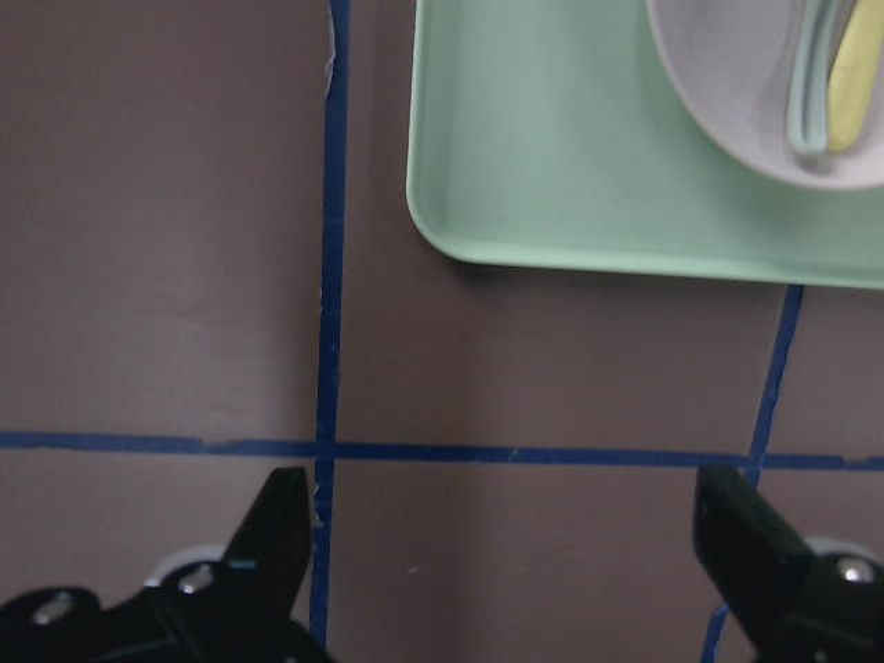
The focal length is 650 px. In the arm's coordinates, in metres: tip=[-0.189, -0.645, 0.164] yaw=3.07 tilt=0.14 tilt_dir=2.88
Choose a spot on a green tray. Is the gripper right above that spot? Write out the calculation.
Green tray: at (560, 155)
Spot straight below the gripper: (436, 329)
Error right in the picture ~ 0.060 m
Error up in the picture ~ 0.084 m
Picture right, in the arm's axes = (cos(yaw), sin(yaw)) = (cos(3.07), sin(3.07)) = (-0.997, 0.072)
Picture up, in the arm's axes = (-sin(yaw), cos(yaw)) = (-0.072, -0.997)
Move = error right * picture right + error up * picture up = 0.060 * (-0.997, 0.072) + 0.084 * (-0.072, -0.997) = (-0.066, -0.079) m
New position = tip + move = (-0.189, -0.645) + (-0.066, -0.079) = (-0.255, -0.724) m
Length of the move = sqrt((-0.066)**2 + (-0.079)**2) = 0.103 m
Lined up (within 0.02 m)? 0.103 >= 0.02, so no
